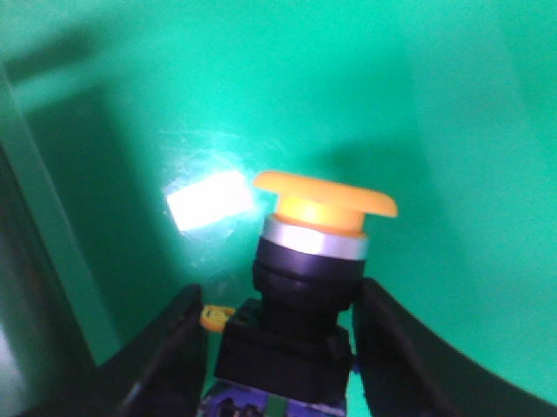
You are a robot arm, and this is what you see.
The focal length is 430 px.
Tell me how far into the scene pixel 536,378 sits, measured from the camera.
164 millimetres
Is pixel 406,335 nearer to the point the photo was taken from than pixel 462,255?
yes
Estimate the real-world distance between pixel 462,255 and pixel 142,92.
132 millimetres
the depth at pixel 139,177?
160 millimetres
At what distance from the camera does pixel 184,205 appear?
160 millimetres
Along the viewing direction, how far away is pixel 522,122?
155 millimetres
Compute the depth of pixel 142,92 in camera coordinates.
157 millimetres
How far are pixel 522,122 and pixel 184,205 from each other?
127 millimetres
